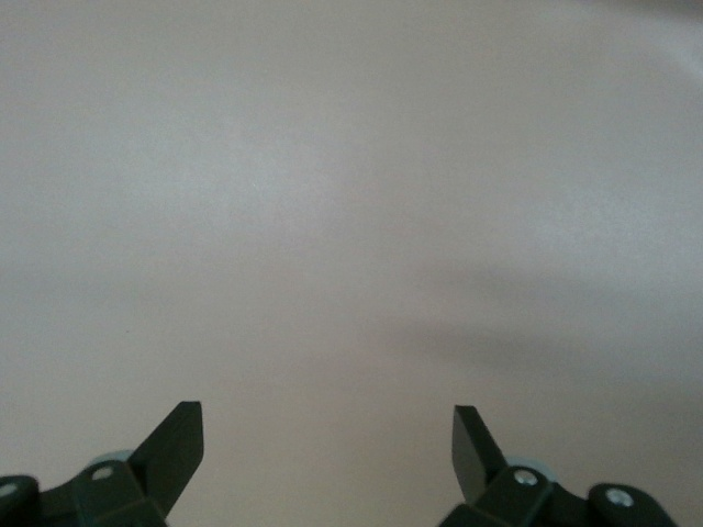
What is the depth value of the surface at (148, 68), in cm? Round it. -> 56 cm
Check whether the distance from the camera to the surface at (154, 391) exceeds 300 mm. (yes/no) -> Yes
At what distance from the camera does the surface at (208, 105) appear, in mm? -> 558 mm
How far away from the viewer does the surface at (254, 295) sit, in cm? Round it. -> 58 cm
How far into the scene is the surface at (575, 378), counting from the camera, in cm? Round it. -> 57 cm
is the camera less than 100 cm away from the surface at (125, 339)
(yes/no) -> Yes
